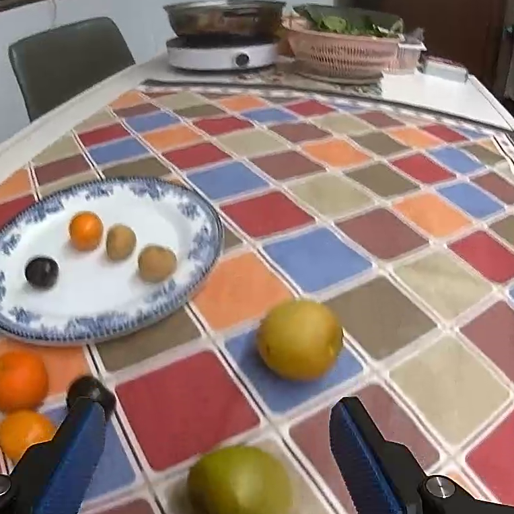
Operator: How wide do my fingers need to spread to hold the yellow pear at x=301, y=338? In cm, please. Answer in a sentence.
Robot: From the image, the width of the yellow pear at x=301, y=338 is estimated at 5.0 centimeters.
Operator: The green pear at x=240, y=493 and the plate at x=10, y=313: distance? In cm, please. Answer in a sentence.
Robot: Taking depth into account, the green pear at x=240, y=493 and the plate are 21.9 centimeters apart.
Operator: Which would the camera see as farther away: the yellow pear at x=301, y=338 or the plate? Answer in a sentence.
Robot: Seen from the camera, of the yellow pear at x=301, y=338 and the plate the further one is the plate.
